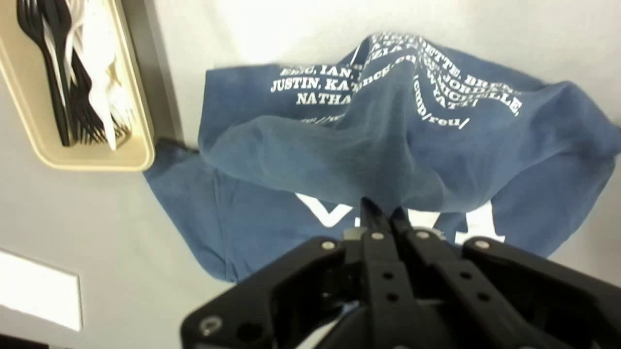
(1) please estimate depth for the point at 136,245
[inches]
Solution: Measured from the camera, the point at 136,245 is 20.8 inches away.
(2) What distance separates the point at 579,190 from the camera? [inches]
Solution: The camera sees the point at 579,190 at a depth of 13.4 inches.
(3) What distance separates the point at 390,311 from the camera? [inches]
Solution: Measured from the camera, the point at 390,311 is 3.3 inches away.
